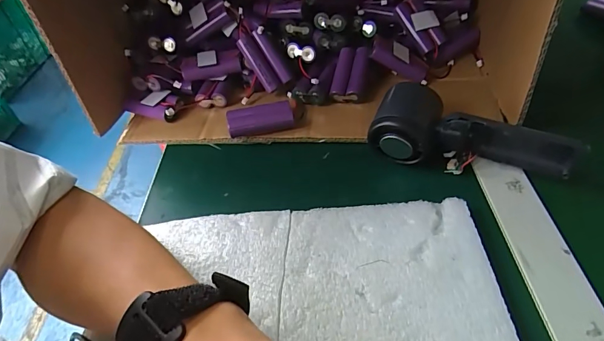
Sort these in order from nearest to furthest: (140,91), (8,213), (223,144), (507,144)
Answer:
(8,213)
(507,144)
(223,144)
(140,91)

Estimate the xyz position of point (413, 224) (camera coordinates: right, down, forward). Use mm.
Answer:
(86, 41, 297)

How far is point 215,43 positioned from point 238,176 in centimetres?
18.1

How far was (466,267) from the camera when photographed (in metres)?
0.27

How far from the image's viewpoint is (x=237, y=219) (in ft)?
1.05

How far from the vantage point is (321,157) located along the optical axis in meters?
0.38

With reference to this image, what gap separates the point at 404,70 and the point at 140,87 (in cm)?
29.6

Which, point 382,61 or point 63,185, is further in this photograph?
point 382,61

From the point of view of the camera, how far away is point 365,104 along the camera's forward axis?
420mm

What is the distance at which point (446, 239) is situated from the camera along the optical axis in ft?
0.93

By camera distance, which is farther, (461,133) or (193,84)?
(193,84)

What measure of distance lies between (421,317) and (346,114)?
227 millimetres

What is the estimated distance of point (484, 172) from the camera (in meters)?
0.34

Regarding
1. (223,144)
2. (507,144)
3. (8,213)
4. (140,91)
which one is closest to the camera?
(8,213)

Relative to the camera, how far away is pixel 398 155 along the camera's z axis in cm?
34.7

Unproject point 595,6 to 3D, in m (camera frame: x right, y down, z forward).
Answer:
(0.387, -0.215, 0.503)

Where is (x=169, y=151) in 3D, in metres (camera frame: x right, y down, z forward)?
(-0.138, -0.020, 0.413)

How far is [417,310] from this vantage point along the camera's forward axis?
24.9 cm

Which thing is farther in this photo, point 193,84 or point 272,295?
point 193,84

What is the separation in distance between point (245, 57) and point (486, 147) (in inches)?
10.46

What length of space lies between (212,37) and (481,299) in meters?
0.40

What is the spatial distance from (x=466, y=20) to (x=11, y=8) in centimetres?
230.2

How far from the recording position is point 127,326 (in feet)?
0.63
